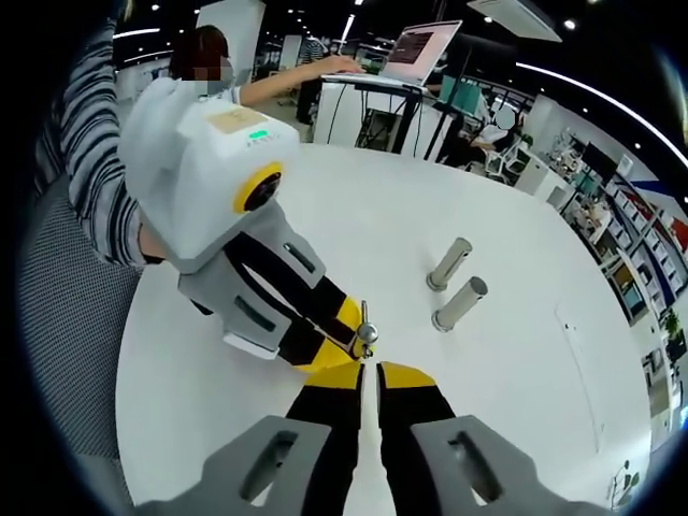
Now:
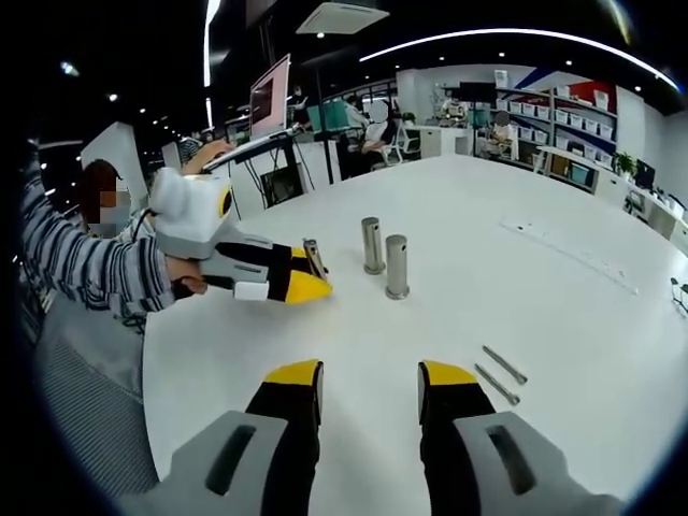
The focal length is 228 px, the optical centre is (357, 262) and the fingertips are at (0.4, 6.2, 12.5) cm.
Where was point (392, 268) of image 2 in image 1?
[455, 303]
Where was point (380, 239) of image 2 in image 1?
[460, 264]
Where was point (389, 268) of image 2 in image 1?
[451, 299]
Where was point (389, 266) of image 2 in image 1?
[454, 298]
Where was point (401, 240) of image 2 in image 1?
[482, 289]
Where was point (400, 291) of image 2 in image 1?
[445, 325]
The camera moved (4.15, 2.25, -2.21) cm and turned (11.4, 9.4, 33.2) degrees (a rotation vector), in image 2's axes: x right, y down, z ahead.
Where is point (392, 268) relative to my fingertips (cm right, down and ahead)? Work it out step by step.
Match in image 1: (455, 303)
Lens distortion: too large to triangulate
Depth: about 21.3 cm
Right of the camera = (x - centre x) * depth / focal length = (392 - 357) * 21.3 / 228 = 3.3 cm
Down from the camera = (y - centre y) * depth / focal length = (268 - 262) * 21.3 / 228 = 0.6 cm
Offset = (right, down, depth) - fingertips = (3.3, 0.6, 21.3) - (0.4, 6.2, 12.5) = (2.9, -5.6, 8.8) cm
Between the fingers? no
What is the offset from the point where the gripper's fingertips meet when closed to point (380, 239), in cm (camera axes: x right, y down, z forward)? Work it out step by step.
Match in image 1: (460, 264)
Lens distortion: too large to triangulate
Depth: about 24.9 cm
Right of the camera = (x - centre x) * depth / focal length = (380 - 357) * 24.9 / 228 = 2.5 cm
Down from the camera = (y - centre y) * depth / focal length = (239 - 262) * 24.9 / 228 = -2.5 cm
Offset = (right, down, depth) - fingertips = (2.5, -2.5, 24.9) - (0.4, 6.2, 12.5) = (2.1, -8.7, 12.4) cm
Between the fingers? no
